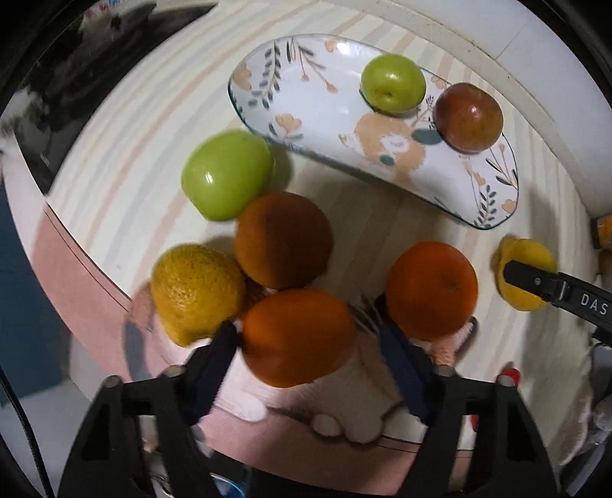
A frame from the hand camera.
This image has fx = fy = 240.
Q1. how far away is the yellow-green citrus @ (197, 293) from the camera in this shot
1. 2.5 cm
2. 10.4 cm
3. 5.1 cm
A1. 2

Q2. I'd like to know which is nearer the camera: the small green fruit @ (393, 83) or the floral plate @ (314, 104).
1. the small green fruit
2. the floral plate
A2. 1

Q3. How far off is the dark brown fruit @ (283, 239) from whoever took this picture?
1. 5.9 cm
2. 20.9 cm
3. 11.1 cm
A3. 3

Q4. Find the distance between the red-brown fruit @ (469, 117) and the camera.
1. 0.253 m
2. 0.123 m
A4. 2

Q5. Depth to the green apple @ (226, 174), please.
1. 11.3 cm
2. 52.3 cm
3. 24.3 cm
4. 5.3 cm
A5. 1

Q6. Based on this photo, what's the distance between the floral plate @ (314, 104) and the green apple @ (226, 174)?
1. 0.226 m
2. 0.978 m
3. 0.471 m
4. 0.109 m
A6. 4

